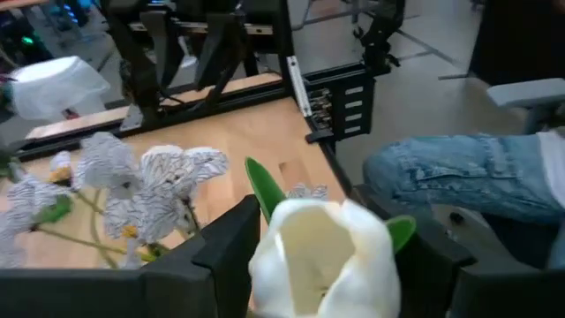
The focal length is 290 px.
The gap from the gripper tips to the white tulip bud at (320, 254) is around 4 centimeters.
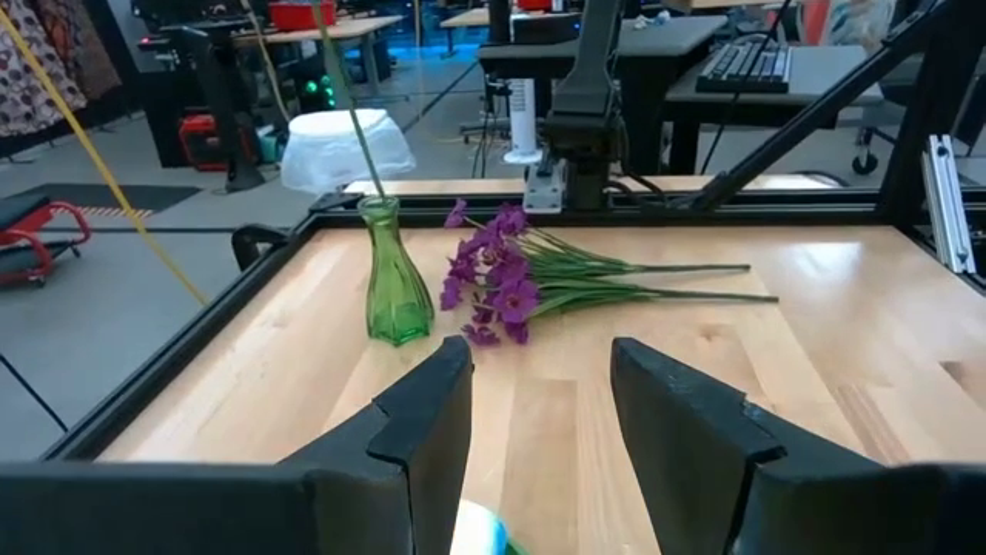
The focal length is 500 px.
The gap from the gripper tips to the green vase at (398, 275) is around 35 centimeters.
